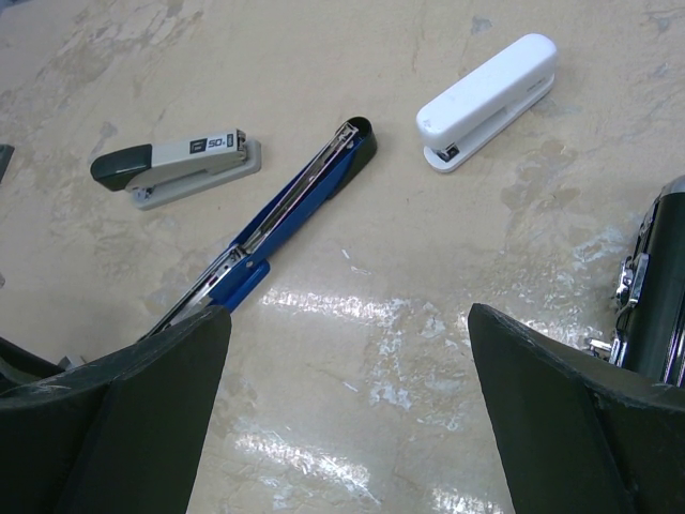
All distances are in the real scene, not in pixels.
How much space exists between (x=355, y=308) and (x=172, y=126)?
0.963 feet

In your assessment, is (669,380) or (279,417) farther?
(279,417)

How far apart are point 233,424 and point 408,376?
0.14 meters

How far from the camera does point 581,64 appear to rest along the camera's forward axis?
0.30 metres

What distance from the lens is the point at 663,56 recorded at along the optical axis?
0.909 feet

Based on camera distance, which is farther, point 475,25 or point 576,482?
point 475,25

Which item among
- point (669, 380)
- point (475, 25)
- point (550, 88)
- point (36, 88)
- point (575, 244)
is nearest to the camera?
point (669, 380)

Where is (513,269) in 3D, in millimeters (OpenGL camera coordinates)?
(107, -4, -278)

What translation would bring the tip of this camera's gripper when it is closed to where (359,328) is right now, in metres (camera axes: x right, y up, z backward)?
(0.007, -0.029, -0.159)

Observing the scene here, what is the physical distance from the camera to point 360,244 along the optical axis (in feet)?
1.07

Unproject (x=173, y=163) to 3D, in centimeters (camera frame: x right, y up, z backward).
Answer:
(-15.4, 8.7, -36.4)

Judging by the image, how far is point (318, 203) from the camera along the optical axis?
33.6cm

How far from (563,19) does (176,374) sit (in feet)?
1.17

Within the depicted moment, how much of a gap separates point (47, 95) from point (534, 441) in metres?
0.69

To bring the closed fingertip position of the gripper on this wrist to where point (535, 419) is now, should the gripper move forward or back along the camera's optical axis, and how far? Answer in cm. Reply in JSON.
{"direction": "back", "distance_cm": 5.3}

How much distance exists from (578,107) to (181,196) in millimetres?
346

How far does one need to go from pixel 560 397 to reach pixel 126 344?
1.304ft

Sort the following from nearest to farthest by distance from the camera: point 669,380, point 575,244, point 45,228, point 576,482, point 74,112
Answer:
1. point 576,482
2. point 669,380
3. point 575,244
4. point 45,228
5. point 74,112

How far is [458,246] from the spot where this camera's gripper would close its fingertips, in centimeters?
16.8

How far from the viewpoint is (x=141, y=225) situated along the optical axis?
422mm

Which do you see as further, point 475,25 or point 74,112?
point 74,112

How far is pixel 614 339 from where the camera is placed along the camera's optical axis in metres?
0.21

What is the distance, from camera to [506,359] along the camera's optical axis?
114 mm

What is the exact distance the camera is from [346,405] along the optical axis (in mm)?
297

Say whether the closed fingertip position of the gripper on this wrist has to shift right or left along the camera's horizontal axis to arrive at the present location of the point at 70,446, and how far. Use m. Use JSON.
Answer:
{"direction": "left", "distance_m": 0.044}

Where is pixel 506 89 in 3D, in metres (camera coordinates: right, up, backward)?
(0.100, 0.112, -0.268)

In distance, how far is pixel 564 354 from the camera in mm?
95
